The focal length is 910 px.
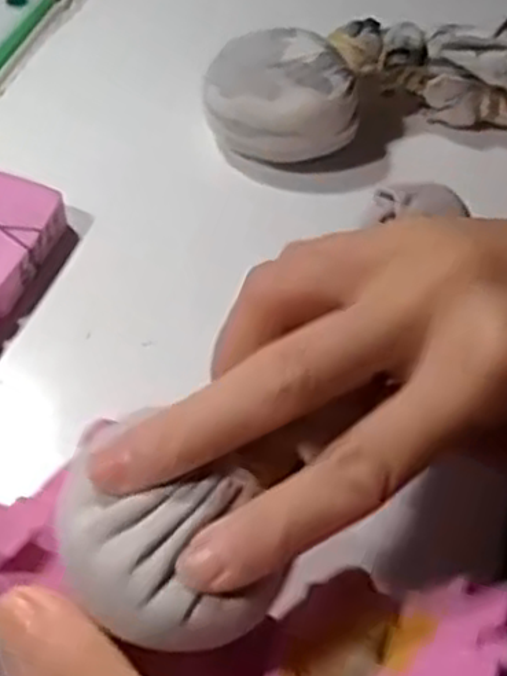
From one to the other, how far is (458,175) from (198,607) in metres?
0.257

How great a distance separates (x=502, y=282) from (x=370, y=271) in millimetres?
32

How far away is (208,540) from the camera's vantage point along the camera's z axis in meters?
0.204

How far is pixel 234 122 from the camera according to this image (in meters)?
0.364

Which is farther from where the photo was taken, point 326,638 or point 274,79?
point 274,79

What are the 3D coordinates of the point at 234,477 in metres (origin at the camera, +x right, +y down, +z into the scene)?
(-0.004, 0.031, 0.210)

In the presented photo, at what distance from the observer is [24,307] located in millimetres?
346

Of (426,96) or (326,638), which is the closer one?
(326,638)

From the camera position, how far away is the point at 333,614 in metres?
0.233

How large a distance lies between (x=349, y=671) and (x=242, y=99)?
0.734 feet

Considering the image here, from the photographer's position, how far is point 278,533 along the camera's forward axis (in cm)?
19.9

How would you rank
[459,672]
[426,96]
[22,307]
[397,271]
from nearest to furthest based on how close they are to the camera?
[459,672] < [397,271] < [22,307] < [426,96]

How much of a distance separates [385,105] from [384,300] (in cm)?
22.0

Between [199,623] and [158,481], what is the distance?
31 millimetres

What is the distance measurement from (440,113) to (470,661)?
0.877 ft

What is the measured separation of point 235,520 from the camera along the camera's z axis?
8.01 inches

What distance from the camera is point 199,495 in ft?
0.683

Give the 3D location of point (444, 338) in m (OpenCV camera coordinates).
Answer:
(0.041, 0.000, 0.193)

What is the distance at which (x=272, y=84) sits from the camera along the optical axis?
359mm

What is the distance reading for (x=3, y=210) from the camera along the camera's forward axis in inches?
13.56

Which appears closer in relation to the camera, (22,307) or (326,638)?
(326,638)

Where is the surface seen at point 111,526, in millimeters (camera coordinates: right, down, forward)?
(-31, 41, 207)

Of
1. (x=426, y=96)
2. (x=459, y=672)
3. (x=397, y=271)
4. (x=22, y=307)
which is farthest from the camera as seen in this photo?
(x=426, y=96)
